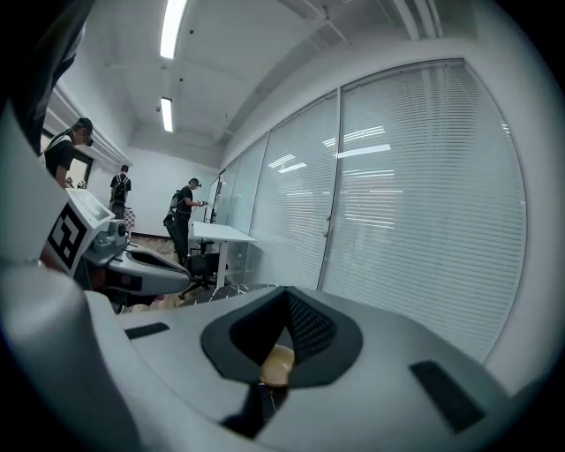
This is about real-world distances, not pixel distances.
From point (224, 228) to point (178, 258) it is 0.75 m.
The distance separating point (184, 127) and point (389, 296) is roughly 5.38 m.
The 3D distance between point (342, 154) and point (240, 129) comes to 3.43 m.
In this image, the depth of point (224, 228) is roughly 1.84 m.
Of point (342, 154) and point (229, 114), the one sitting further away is point (229, 114).
